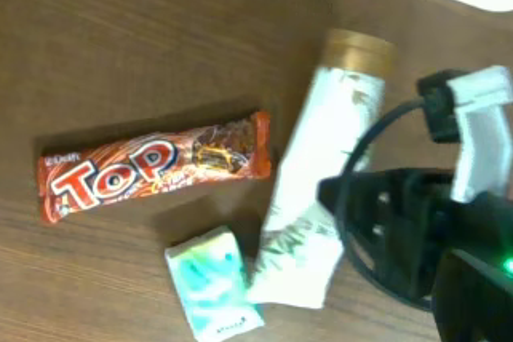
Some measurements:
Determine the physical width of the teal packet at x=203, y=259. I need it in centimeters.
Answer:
5.1
